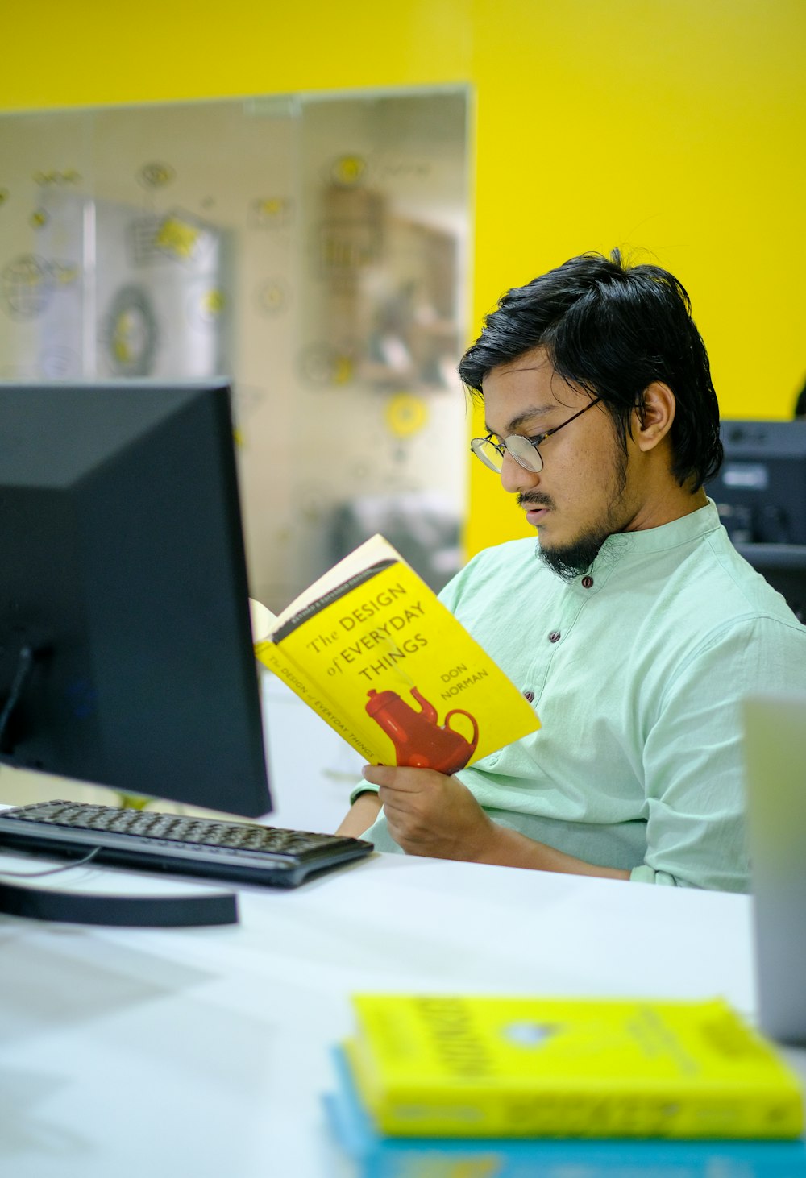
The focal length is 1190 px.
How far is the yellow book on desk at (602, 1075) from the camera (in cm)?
65.7
